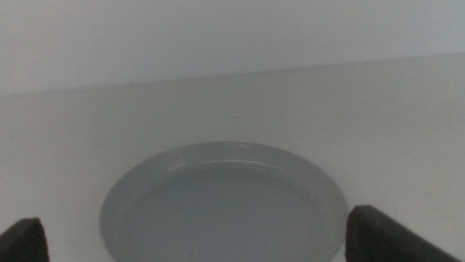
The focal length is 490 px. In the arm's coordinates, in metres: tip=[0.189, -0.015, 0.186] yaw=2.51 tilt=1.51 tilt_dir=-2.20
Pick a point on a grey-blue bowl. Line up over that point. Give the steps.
Grey-blue bowl: at (225, 219)
Where the gripper would land: below the picture
Error right in the picture ≈ 0.019 m
Error up in the picture ≈ 0.221 m
Picture right, in the arm's axes = (cos(yaw), sin(yaw)) = (cos(2.51), sin(2.51)) = (-0.807, 0.590)
Picture up, in the arm's axes = (-sin(yaw), cos(yaw)) = (-0.590, -0.807)
Move = error right * picture right + error up * picture up = 0.019 * (-0.807, 0.590) + 0.221 * (-0.590, -0.807) = (-0.146, -0.167) m
Goal = tip + move = (0.189, -0.015) + (-0.146, -0.167) = (0.043, -0.182) m
Distance to move = sqrt((-0.146)^2 + (-0.167)^2) = 0.222 m
Lined up already (within 0.02 m)? 0.222 >= 0.02, so no
